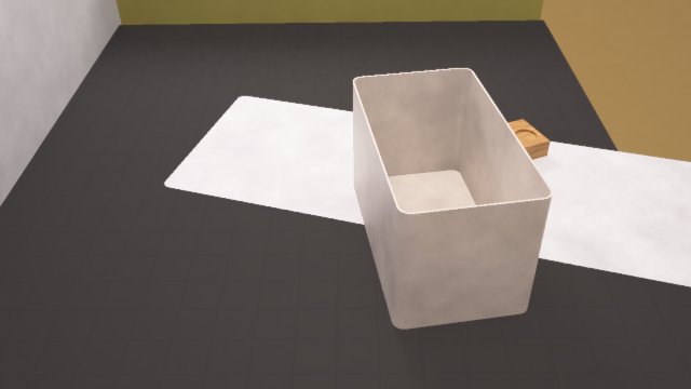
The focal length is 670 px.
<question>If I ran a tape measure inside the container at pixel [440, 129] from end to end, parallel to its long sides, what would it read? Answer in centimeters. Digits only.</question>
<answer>25.4</answer>
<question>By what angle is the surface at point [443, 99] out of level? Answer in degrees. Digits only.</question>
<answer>90</answer>
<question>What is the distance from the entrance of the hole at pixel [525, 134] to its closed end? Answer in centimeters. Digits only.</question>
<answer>0.4</answer>
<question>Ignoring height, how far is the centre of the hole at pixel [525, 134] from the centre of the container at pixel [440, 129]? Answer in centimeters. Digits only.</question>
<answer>23.5</answer>
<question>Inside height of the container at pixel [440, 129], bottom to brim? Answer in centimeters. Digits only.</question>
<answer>14.9</answer>
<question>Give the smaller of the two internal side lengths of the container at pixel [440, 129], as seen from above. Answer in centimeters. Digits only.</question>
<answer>14.1</answer>
